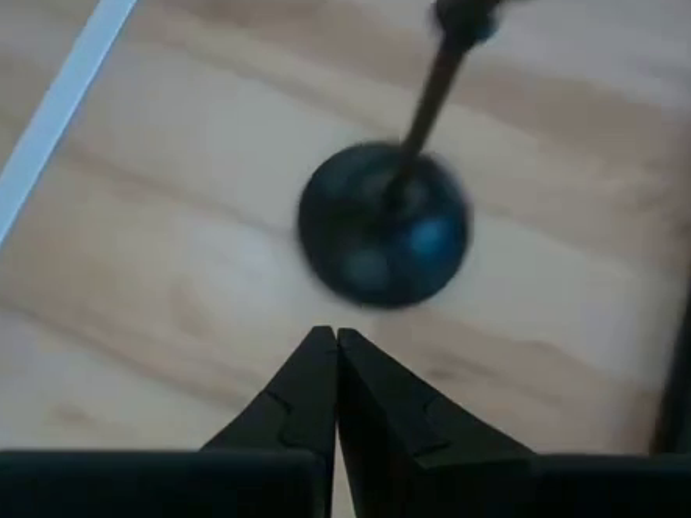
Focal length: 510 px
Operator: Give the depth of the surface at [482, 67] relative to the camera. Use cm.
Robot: 22.5
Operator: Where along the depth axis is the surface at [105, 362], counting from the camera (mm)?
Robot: 186
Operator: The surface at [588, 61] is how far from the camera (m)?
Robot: 0.229
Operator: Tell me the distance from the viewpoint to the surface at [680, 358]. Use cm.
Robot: 19.9
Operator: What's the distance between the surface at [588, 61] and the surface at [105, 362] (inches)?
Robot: 9.3
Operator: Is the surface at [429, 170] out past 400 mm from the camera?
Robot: no
